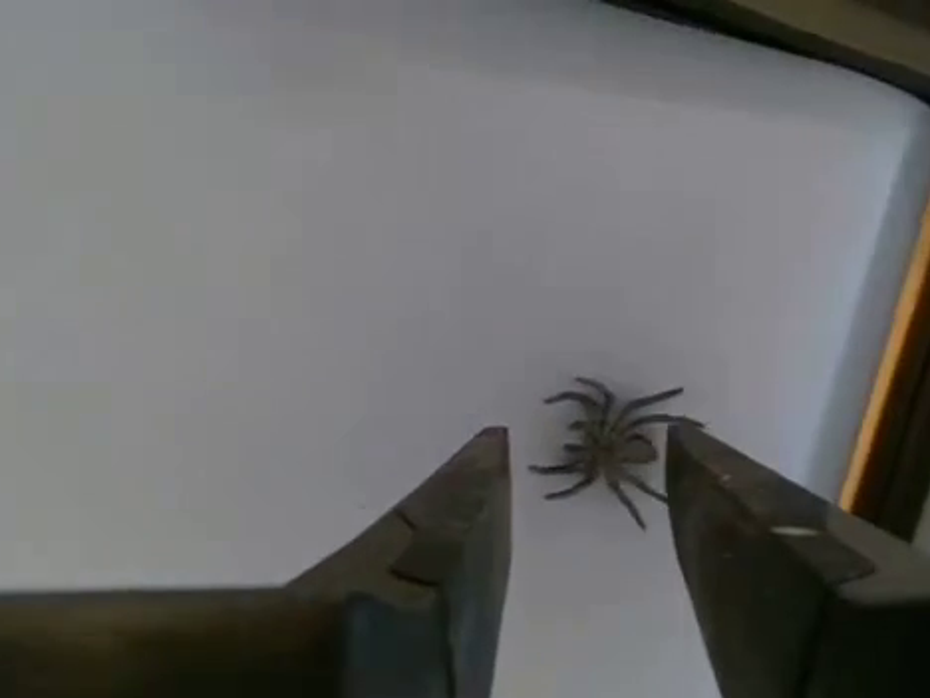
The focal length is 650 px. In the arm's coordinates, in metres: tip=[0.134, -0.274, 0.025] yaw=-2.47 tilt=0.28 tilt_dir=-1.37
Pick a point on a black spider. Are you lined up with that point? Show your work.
Black spider: pixel (615, 446)
Spot straight below the gripper: (551, 423)
Gap right in the picture ≈ 0.013 m
Gap up in the picture ≈ -0.006 m
Picture right, in the arm's axes = (cos(yaw), sin(yaw)) = (cos(-2.47), sin(-2.47)) = (-0.783, -0.622)
Picture up, in the arm's axes = (-sin(yaw), cos(yaw)) = (0.622, -0.783)
Move = gap right · picture right + gap up · picture up = 0.013 · (-0.783, -0.622) + (-0.006) · (0.622, -0.783) = (-0.014, -0.003) m
New position = tip + move = (0.134, -0.274) + (-0.014, -0.003) = (0.120, -0.277) m
Length of the move = √((-0.014)² + (-0.003)²) = 0.014 m
Lined up (within 0.02 m)? 0.014 < 0.02, so yes
